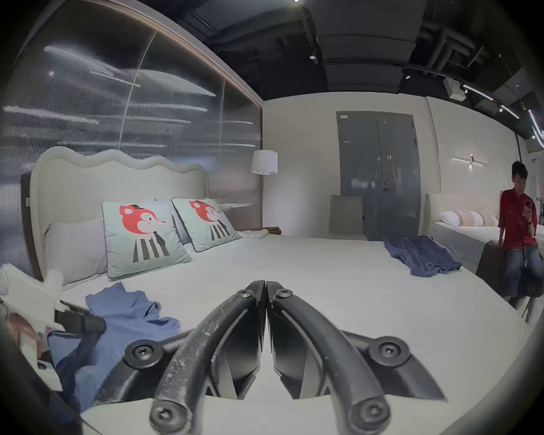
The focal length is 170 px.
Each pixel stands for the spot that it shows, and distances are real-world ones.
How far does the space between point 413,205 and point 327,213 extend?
1.53 meters

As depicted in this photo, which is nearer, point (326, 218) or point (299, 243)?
point (299, 243)

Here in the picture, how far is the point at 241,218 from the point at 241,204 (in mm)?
202

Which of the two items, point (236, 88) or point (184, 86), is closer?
point (184, 86)

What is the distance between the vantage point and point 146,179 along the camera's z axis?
98.0 centimetres

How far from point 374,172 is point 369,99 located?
1359 mm

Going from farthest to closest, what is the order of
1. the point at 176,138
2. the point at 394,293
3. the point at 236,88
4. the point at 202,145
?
the point at 236,88, the point at 202,145, the point at 176,138, the point at 394,293

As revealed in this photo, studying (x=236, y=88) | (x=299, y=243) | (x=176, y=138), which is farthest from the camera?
(x=236, y=88)

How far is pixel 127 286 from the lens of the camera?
44.6 cm

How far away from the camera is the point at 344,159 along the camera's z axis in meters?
2.53

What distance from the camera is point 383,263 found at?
688mm

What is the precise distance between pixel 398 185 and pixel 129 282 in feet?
10.71

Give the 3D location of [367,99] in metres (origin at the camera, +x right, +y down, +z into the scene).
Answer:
(1.710, -2.068, 2.205)

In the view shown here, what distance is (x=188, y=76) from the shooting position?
48.88 inches

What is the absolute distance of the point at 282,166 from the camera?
2.89 m

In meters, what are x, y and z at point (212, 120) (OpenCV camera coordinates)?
(-0.706, -1.150, 1.718)

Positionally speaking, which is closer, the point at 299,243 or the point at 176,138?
the point at 299,243

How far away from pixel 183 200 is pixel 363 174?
257.5 cm

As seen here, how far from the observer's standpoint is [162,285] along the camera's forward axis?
0.51 m

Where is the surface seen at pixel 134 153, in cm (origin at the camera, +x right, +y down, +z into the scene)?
(-100.0, -46.1, 91.5)

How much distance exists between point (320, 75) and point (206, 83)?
2.22m

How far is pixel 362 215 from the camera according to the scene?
5.558 ft

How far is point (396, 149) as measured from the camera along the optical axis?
2.19m
